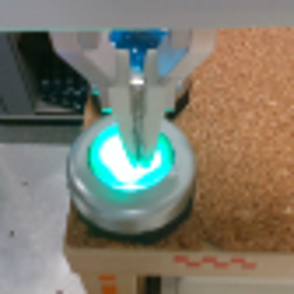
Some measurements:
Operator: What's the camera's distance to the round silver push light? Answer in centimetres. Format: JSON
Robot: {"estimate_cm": 17.5}
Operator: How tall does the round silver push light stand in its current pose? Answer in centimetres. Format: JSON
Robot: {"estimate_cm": 4.1}
